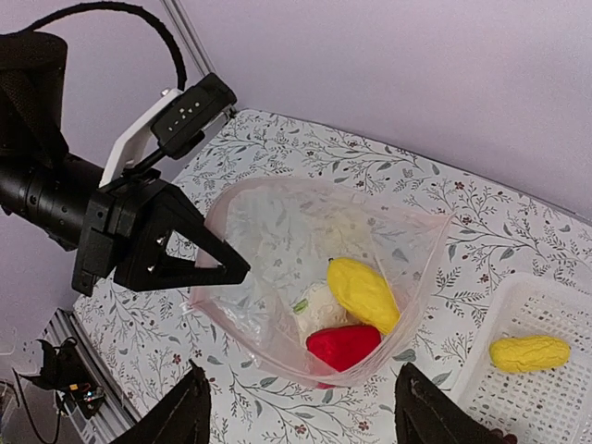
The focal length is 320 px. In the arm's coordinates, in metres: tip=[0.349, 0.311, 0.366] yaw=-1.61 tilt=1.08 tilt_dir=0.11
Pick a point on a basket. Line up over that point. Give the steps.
Basket: pixel (543, 407)
Spot straight below the gripper: (371, 403)
Gap right in the image ≈ 0.244 m
Gap up in the image ≈ -0.060 m
Image right, in the arm's axes = (cos(yaw), sin(yaw)) = (cos(-1.61), sin(-1.61)) = (-0.039, -0.999)
Image up, in the arm's axes = (-sin(yaw), cos(yaw)) = (0.999, -0.039)
Move = gap right * image right + gap up * image up = 0.244 * (-0.039, -0.999) + (-0.060) * (0.999, -0.039) = (-0.069, -0.241) m
Target = tip + move = (0.349, 0.311) + (-0.069, -0.241) = (0.280, 0.070) m
Distance to move = sqrt((-0.069)^2 + (-0.241)^2) = 0.251 m
Lined up before the move (within 0.02 m)? 0.251 >= 0.02, so no
